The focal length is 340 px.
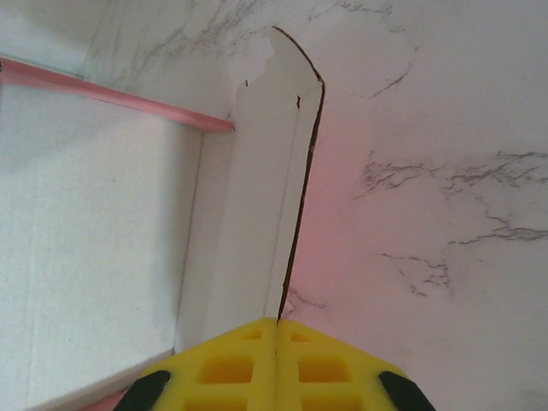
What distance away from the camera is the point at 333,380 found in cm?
7.2

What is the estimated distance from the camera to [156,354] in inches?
9.84

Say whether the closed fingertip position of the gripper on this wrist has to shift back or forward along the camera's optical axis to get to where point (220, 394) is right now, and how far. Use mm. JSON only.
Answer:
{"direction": "back", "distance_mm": 35}

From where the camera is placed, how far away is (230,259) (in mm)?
217

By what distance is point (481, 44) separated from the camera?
0.116 metres

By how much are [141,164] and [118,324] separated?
10.5 centimetres

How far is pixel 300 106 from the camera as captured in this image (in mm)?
185

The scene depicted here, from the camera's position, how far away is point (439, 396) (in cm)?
12.1

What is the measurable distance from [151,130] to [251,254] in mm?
96

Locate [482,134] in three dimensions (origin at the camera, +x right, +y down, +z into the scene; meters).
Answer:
(0.072, -0.026, 0.115)

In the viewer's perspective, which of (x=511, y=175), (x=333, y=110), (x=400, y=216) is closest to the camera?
(x=511, y=175)

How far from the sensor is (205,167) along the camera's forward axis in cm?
24.7

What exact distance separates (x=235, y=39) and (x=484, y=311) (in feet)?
0.724

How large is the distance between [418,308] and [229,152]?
15.2cm

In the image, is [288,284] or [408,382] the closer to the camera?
[408,382]

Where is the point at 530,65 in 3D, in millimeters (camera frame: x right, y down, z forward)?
(81, -45, 105)

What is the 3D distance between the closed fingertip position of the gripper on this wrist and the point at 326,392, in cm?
3.6

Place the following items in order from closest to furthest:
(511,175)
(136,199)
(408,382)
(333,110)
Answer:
(408,382), (511,175), (333,110), (136,199)

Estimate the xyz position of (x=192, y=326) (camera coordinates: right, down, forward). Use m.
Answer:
(-0.059, 0.086, 0.245)

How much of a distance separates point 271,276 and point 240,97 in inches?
4.84

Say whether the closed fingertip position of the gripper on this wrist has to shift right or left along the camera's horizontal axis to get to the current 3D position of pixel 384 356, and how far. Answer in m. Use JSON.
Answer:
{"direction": "right", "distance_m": 0.045}

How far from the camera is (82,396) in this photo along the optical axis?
208 millimetres

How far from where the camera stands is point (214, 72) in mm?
258

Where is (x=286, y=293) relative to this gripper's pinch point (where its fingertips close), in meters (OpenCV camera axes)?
(0.006, 0.010, 0.090)

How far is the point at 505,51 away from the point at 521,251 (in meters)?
0.066

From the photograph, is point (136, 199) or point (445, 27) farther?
point (136, 199)

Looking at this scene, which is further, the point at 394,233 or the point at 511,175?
the point at 394,233
